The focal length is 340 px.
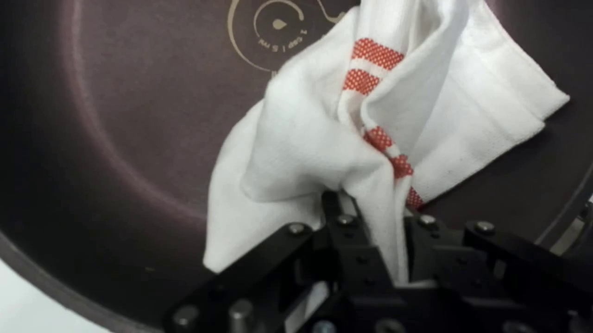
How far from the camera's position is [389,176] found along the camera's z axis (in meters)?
0.140

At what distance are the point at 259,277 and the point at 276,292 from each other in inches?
0.49

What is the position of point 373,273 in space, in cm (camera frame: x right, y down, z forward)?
(2.1, 2.9, 9.3)

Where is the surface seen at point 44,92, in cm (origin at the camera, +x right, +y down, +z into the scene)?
(-13.2, -3.9, 17.9)

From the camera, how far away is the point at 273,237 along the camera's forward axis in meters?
0.116

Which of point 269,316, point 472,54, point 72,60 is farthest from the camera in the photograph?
point 72,60

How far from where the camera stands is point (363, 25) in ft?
0.517

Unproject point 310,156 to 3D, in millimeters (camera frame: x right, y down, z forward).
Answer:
(6, -4, 140)

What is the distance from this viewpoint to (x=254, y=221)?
149 millimetres

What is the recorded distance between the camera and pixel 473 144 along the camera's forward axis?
0.545 feet

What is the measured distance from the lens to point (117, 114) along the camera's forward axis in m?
0.188

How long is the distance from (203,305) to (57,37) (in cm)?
18.1

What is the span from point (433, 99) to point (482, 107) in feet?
0.078

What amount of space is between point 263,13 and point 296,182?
0.107 metres

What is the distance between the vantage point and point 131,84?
7.44 inches

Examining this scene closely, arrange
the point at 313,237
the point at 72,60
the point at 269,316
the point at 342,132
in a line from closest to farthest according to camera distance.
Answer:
the point at 269,316 < the point at 313,237 < the point at 342,132 < the point at 72,60

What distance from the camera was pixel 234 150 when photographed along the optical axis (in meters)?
0.161

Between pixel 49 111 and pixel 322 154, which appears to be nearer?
pixel 322 154

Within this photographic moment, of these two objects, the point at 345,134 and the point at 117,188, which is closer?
the point at 345,134

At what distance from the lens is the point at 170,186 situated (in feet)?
0.607

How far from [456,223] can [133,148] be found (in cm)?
17.6

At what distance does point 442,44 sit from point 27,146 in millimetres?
199
